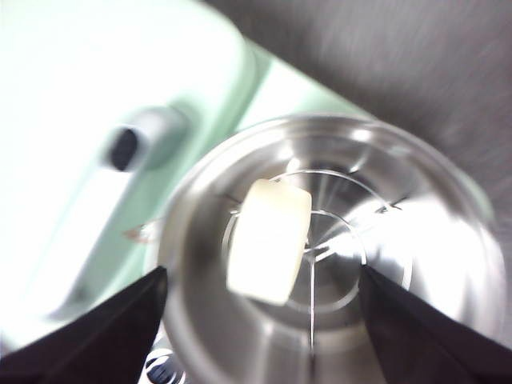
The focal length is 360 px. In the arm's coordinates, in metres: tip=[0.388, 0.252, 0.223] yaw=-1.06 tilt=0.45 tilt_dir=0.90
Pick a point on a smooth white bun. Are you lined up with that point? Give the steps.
Smooth white bun: at (268, 241)
Spot straight below the gripper: (283, 255)
Offset right in the picture ≈ -0.007 m
Offset up in the picture ≈ 0.008 m
Picture right, in the arm's axes = (cos(yaw), sin(yaw)) = (cos(-1.06), sin(-1.06)) = (0.489, -0.872)
Picture up, in the arm's axes = (-sin(yaw), cos(yaw)) = (0.872, 0.489)
Move = offset right · picture right + offset up · picture up = -0.007 · (0.489, -0.872) + 0.008 · (0.872, 0.489) = (0.004, 0.010) m
New position = tip + move = (0.388, 0.252) + (0.004, 0.010) = (0.392, 0.262) m
Length of the move = √(0.004² + 0.010²) = 0.011 m
Lined up (within 0.02 m)? 0.011 < 0.02, so yes
